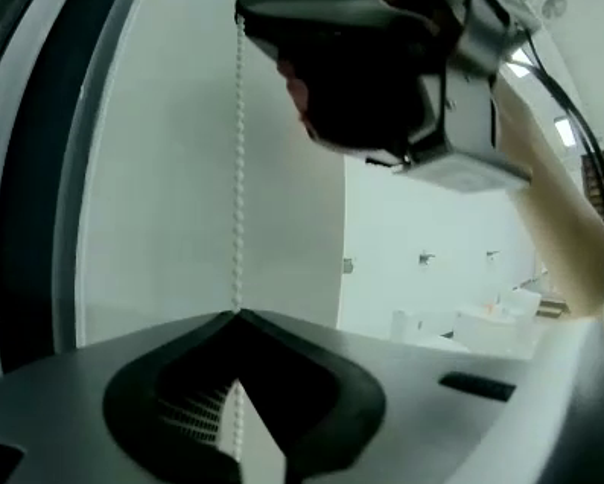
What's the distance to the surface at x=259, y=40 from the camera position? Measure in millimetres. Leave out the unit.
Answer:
101
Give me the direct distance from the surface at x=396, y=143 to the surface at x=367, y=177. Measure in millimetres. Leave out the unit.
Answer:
2379
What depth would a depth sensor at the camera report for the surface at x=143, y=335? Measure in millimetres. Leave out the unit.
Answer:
73
